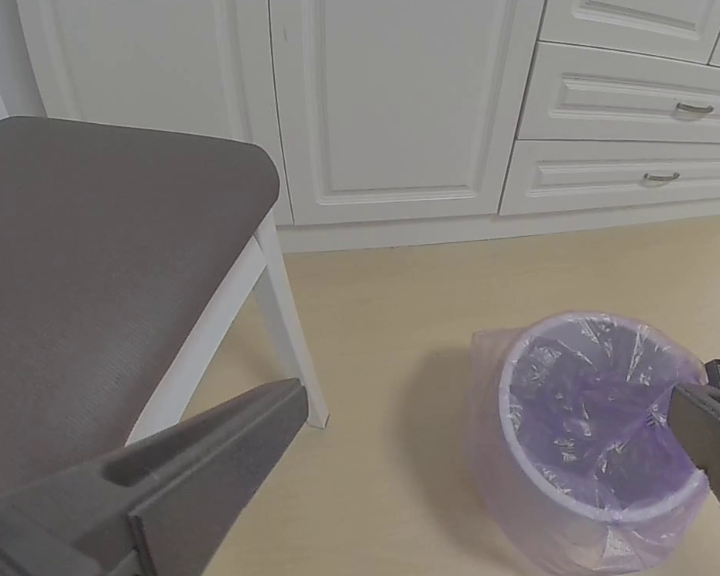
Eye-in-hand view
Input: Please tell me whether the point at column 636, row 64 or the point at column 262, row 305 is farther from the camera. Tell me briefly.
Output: Farther: the point at column 636, row 64
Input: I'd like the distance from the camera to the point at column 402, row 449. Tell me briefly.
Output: About 57.7 cm from the camera.
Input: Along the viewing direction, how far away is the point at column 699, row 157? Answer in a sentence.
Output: I'd say 66.6 cm.
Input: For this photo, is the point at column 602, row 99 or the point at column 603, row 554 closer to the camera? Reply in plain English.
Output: The point at column 603, row 554, by the look of it.
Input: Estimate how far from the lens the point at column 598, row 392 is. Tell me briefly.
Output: Maybe 40.5 cm.
